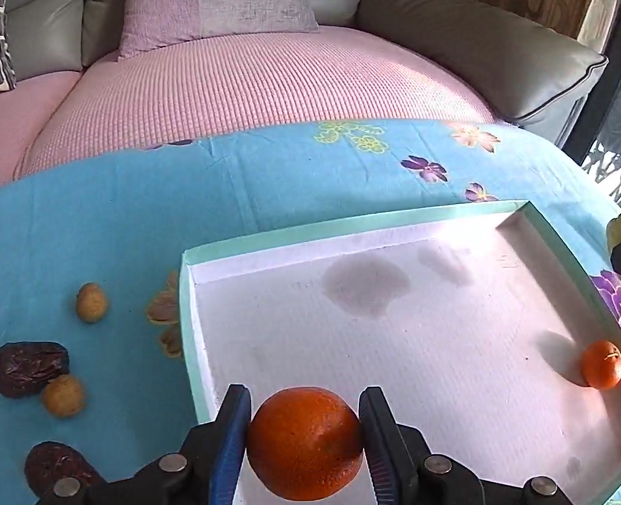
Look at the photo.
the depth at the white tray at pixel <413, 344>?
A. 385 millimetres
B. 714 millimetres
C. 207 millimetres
C
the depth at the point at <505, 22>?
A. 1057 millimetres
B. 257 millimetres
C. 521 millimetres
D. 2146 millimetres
C
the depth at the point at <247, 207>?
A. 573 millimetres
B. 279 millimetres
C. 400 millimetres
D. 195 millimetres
B
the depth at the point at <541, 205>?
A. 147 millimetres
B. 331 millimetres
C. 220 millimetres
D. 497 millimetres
B
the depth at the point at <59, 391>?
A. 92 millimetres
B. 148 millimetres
B
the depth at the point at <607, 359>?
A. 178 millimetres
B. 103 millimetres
A
